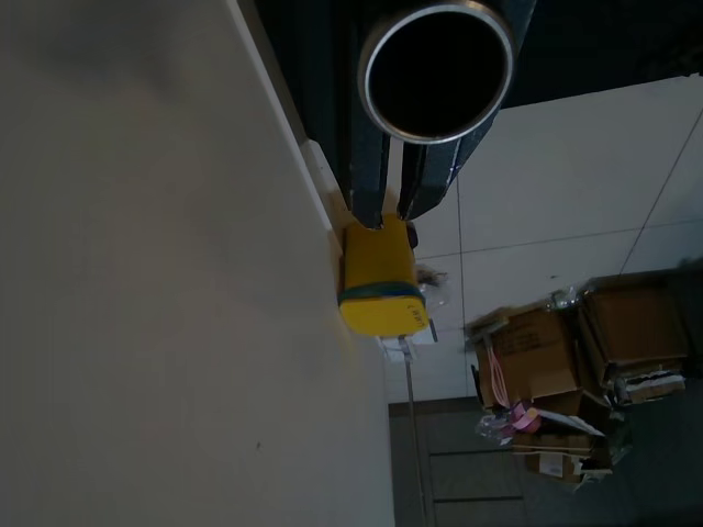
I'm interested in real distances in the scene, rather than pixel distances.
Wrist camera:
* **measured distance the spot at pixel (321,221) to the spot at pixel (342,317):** 25.3 centimetres
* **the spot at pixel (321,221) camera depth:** 106.1 centimetres
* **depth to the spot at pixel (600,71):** 85.1 centimetres
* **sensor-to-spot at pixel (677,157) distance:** 102.6 centimetres
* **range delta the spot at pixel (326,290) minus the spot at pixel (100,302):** 66.8 centimetres
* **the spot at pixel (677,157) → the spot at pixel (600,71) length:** 35.5 centimetres
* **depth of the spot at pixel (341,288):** 113.8 centimetres
